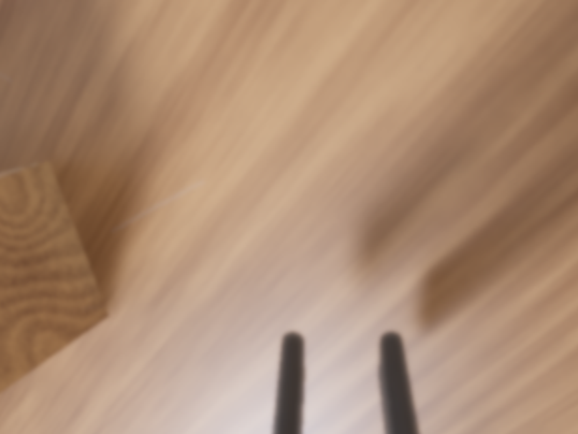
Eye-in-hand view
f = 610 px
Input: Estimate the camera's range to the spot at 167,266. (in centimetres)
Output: 13.0 centimetres
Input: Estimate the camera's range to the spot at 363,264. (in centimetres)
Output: 11.0 centimetres
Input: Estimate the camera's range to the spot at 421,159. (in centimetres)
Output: 9.8 centimetres
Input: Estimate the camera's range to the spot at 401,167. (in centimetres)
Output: 10.0 centimetres
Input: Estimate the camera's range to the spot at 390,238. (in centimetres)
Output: 10.6 centimetres
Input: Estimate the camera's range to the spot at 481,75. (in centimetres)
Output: 9.0 centimetres
